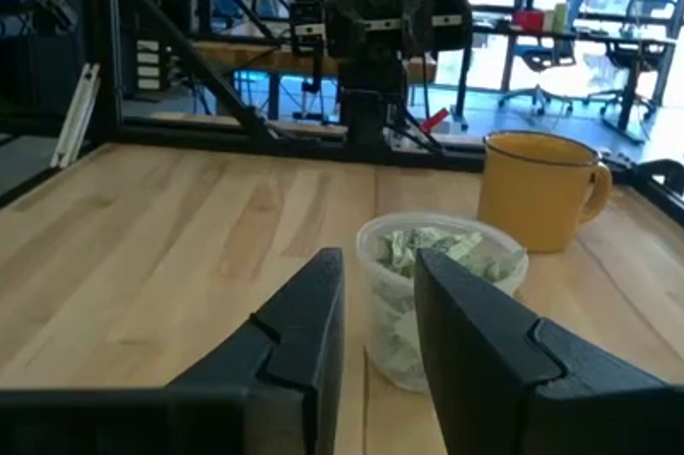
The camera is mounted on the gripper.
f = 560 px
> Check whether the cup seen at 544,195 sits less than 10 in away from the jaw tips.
no
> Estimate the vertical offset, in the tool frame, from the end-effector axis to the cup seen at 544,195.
down: 5.4 in
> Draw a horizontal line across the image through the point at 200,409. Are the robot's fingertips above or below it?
above
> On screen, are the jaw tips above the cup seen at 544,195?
no
